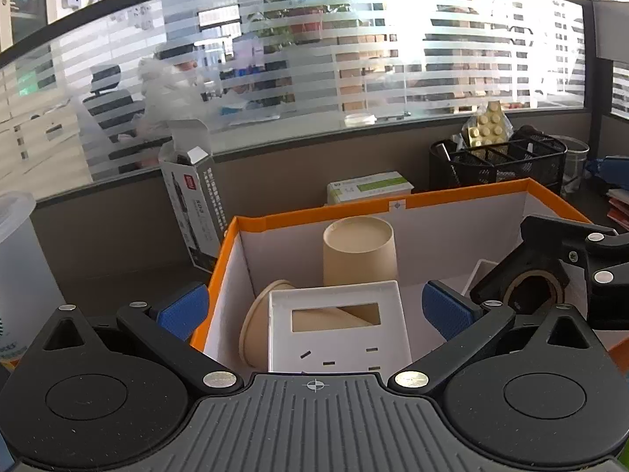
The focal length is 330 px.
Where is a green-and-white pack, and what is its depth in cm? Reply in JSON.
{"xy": [369, 185], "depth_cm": 38.1}
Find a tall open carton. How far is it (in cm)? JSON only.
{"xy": [196, 200], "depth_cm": 31.0}
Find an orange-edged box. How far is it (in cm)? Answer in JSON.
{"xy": [360, 205], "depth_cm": 26.9}
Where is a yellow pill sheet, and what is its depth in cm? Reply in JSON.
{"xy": [489, 126], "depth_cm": 39.8}
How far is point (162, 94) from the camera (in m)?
0.321
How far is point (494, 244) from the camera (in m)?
0.291
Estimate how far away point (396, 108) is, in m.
0.382
